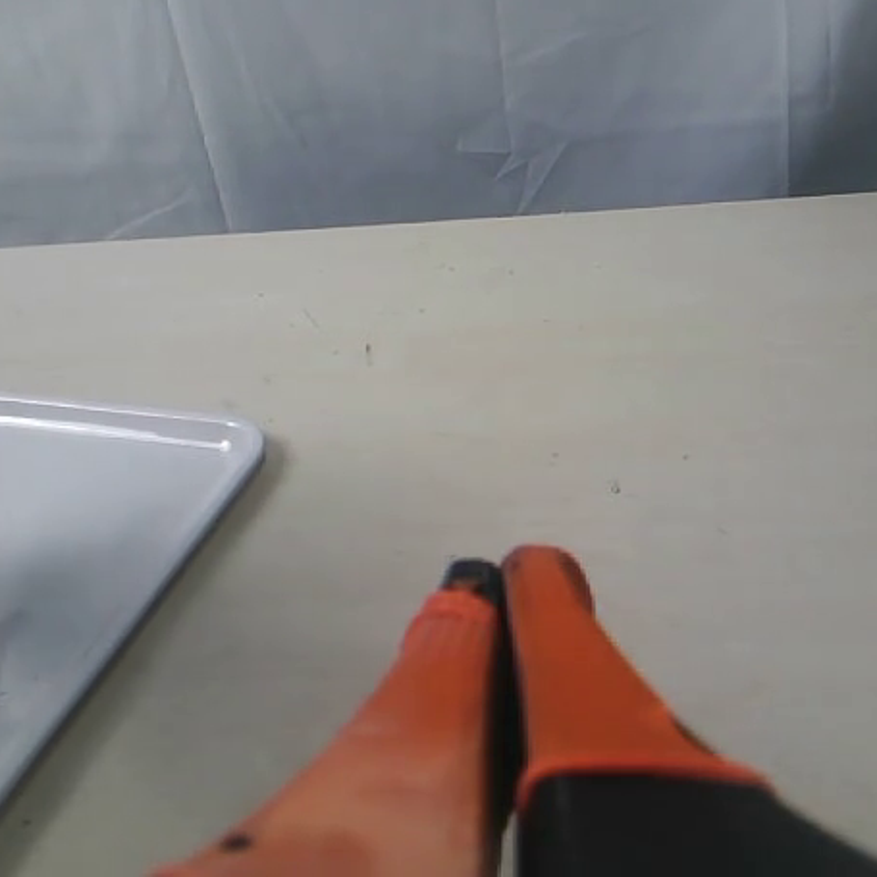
Q1. Is 0.1 metres more than the distance from the fingertips to the tray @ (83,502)? Answer yes or no.
A1. no

